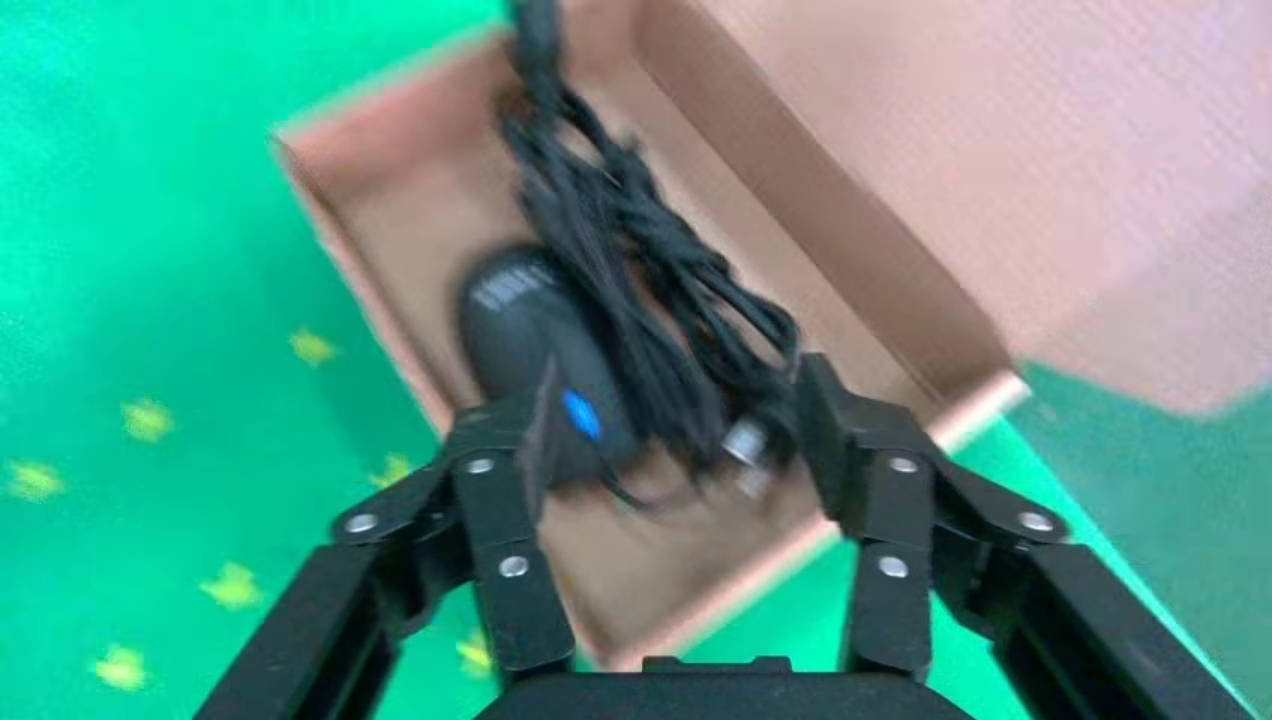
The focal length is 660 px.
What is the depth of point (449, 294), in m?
0.274
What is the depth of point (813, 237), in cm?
28.0
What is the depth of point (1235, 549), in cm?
29.6
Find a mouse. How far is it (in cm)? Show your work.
Pixel: (527, 318)
Edges: (496, 251), (594, 478)
Size in pixels = √((594 - 496)² + (478 - 251)²) = 247 px
Real size ≈ 9.5 cm
Distance from the camera = focal length × real size / size in pixels = 660 × 9.5 / 247 = 25.4 cm
